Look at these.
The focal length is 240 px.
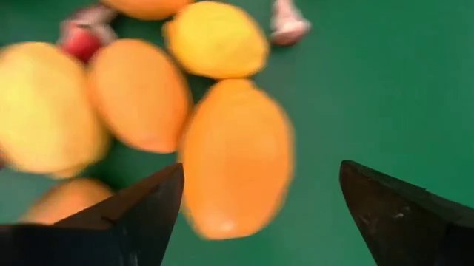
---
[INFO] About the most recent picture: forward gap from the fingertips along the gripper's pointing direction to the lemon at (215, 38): 84 mm
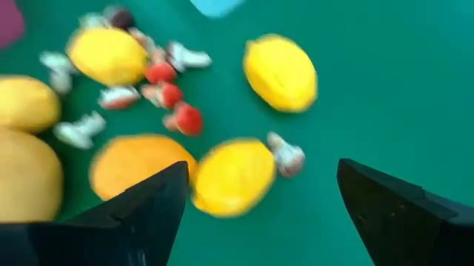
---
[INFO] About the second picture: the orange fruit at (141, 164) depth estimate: 192 mm
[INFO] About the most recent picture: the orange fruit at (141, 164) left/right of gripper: left
